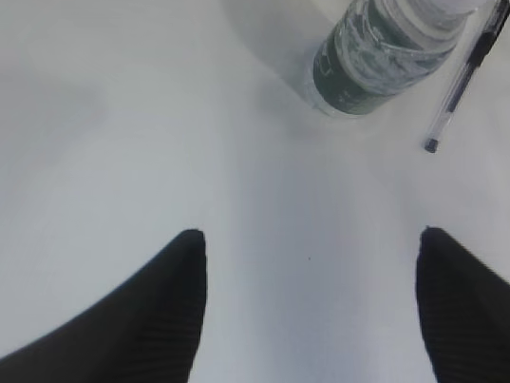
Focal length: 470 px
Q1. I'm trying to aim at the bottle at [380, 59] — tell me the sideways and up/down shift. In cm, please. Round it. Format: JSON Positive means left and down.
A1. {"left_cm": -4, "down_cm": -2}

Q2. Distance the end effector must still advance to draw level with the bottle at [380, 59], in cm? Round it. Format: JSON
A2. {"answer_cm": 14}

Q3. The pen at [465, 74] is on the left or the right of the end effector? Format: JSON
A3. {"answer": "right"}

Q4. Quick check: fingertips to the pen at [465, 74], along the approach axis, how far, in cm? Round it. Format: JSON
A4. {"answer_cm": 28}

